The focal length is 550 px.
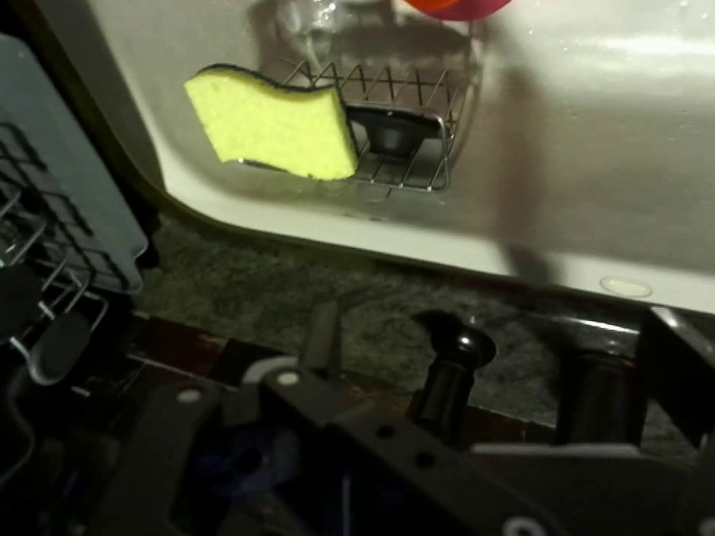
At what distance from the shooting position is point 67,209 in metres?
0.437

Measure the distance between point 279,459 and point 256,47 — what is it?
45.0cm

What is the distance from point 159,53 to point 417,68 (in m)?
0.211

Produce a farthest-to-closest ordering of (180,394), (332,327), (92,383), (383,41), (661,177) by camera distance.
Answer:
(92,383) > (383,41) > (661,177) > (332,327) > (180,394)

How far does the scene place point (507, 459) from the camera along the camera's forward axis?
0.094m

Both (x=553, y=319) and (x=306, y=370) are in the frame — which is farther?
(x=553, y=319)

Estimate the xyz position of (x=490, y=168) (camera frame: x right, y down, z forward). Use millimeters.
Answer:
(100, -75, 412)

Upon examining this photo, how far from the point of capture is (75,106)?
15.30 inches

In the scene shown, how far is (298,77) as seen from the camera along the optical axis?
522 millimetres

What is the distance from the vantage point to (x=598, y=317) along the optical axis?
0.332 m

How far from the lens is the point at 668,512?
0.079 m

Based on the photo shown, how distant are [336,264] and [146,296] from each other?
0.259 m

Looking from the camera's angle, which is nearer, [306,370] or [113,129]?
[306,370]

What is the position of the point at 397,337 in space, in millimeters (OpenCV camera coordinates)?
(31, 55, 430)

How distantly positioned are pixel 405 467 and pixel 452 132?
37.3 cm

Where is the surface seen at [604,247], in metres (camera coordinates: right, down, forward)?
(0.159, -0.013, 0.348)

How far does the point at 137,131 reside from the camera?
1.389ft

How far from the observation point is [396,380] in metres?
0.483

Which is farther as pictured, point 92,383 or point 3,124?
point 92,383

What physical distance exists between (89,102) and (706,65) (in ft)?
1.455

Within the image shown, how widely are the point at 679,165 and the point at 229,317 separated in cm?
39.5

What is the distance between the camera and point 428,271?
0.380 metres

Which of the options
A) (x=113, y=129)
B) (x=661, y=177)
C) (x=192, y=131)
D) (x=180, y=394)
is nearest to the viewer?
(x=180, y=394)
